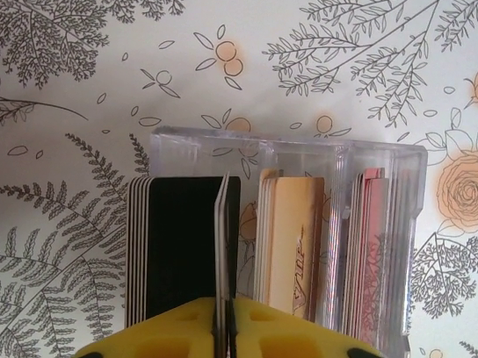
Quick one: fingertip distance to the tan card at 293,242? 37 mm.
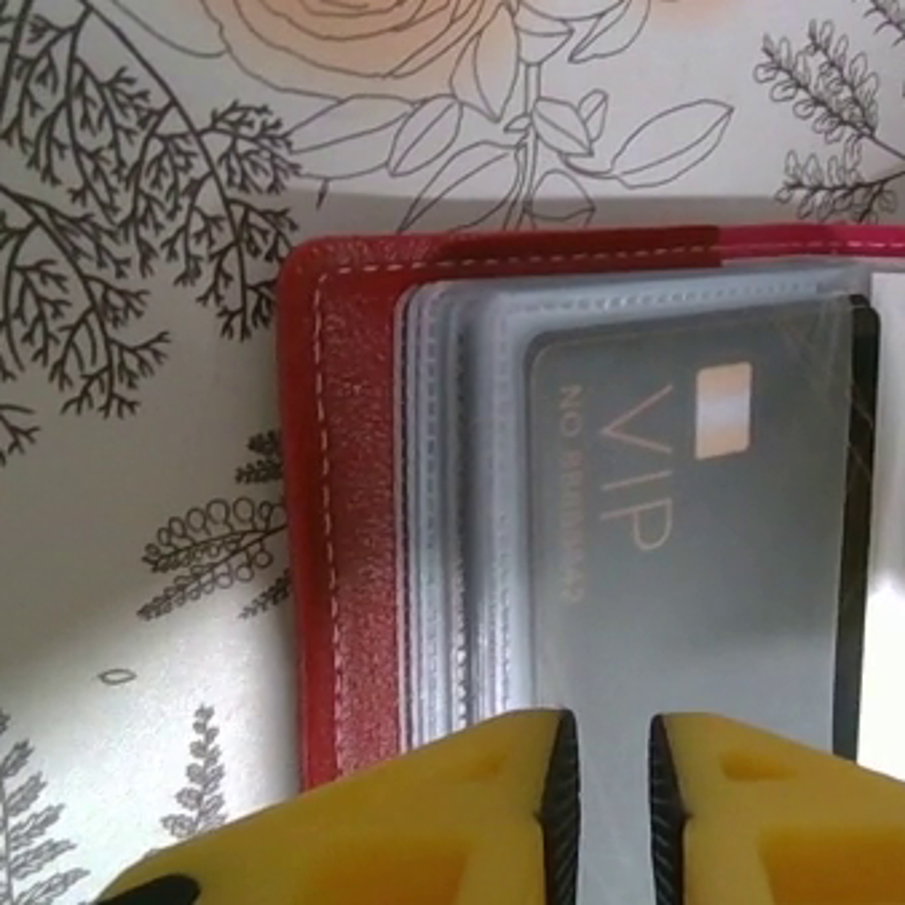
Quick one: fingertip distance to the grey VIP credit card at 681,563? 35 mm.
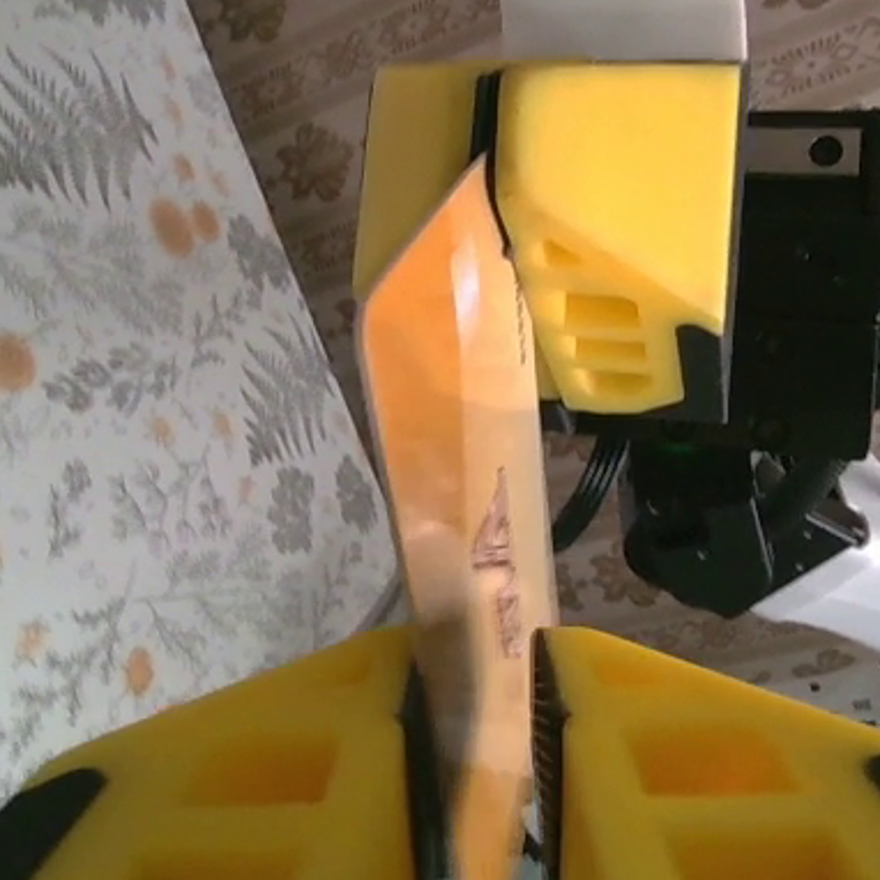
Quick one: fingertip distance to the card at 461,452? 24 mm.
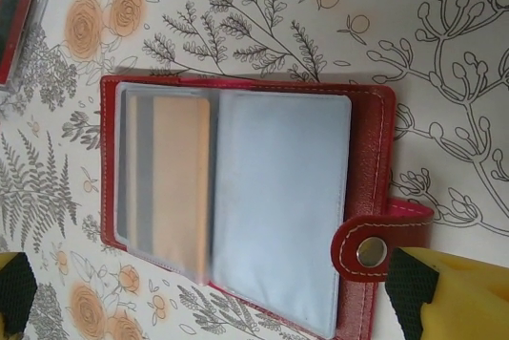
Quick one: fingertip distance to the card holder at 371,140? 79 mm.
